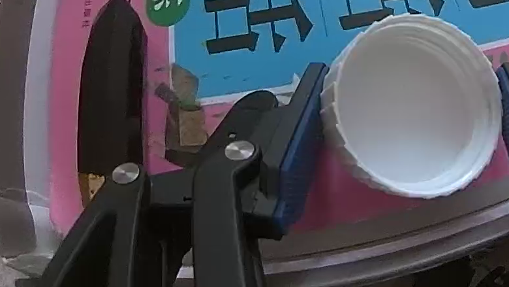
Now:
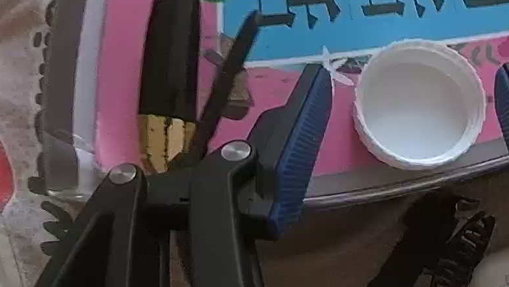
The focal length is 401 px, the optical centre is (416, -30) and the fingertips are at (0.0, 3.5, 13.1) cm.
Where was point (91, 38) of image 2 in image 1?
[40, 76]
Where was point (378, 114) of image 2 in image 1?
[365, 142]
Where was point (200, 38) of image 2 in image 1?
[146, 72]
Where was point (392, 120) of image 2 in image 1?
[383, 148]
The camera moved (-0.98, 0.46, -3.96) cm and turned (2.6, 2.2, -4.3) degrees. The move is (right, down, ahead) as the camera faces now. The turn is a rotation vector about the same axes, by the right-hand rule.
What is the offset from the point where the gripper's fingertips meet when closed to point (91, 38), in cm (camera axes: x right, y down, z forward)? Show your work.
Match in image 1: (40, 76)
Lens distortion: too large to triangulate
Depth by eye ≈ 12.8 cm
Right of the camera ≈ -13.9 cm
Down from the camera ≈ 2.9 cm
Offset = (right, down, depth) - fingertips = (-13.9, 2.9, 12.8) - (0.0, 3.5, 13.1) = (-13.9, -0.6, -0.3) cm
Is that point where the fingertips would close? no
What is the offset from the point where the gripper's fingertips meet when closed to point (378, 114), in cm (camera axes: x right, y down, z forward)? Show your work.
Match in image 1: (365, 142)
Lens distortion: too large to triangulate
Depth by eye ≈ 13.8 cm
Right of the camera ≈ -1.4 cm
Down from the camera ≈ 5.2 cm
Offset = (right, down, depth) - fingertips = (-1.4, 5.2, 13.8) - (0.0, 3.5, 13.1) = (-1.4, 1.7, 0.7) cm
Is that point where the fingertips would close? no
